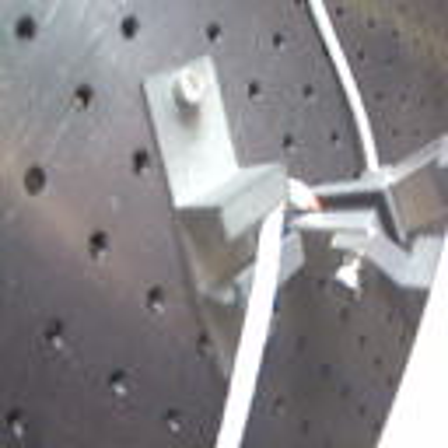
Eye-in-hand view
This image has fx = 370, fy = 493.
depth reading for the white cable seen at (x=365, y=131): 186 mm
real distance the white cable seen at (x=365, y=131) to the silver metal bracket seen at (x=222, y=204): 119 mm
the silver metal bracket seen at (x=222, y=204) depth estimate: 101 mm
